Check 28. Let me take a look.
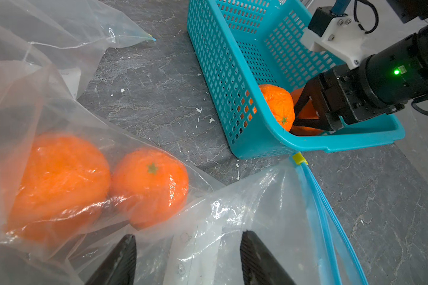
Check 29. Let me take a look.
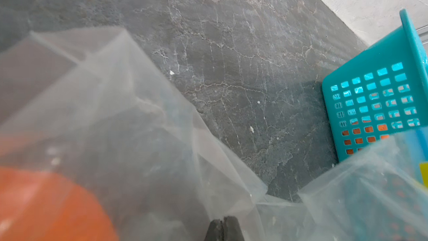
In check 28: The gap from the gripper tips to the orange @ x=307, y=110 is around 9.9in.
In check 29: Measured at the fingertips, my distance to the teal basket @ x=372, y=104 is 8.7in.
